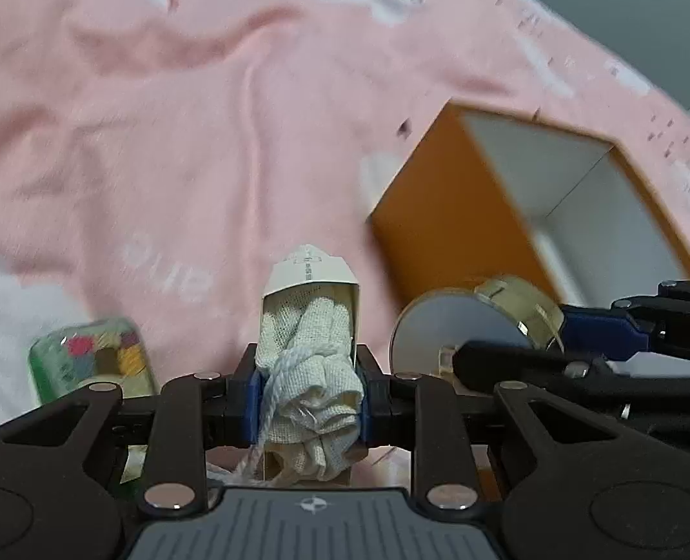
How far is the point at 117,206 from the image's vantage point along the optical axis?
0.708 feet

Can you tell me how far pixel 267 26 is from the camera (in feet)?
1.21

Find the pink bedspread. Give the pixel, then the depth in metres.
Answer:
(53, 102), 0.207 metres

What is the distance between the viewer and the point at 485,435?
0.305ft

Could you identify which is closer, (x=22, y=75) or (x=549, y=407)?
(x=549, y=407)

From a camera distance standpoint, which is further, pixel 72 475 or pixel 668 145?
pixel 668 145

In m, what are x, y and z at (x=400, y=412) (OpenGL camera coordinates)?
(0.013, -0.030, -0.106)

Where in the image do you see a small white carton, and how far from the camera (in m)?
(311, 279), 0.132 m

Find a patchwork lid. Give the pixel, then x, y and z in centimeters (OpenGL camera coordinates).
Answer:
[95, 359], at (-9.7, -3.3, -16.9)

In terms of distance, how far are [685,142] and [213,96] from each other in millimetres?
1166

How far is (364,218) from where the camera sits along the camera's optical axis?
1.077 feet

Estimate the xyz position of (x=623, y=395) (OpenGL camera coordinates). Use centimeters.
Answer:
(7.1, -3.0, -10.5)

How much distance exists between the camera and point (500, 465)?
0.09m

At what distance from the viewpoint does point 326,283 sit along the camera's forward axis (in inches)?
5.21

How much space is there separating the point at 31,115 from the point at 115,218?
7.0 centimetres

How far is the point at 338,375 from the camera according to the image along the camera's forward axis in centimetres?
11.5

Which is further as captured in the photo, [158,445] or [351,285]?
[351,285]

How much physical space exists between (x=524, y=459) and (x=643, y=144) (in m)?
1.05

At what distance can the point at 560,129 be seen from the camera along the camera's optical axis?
324 millimetres
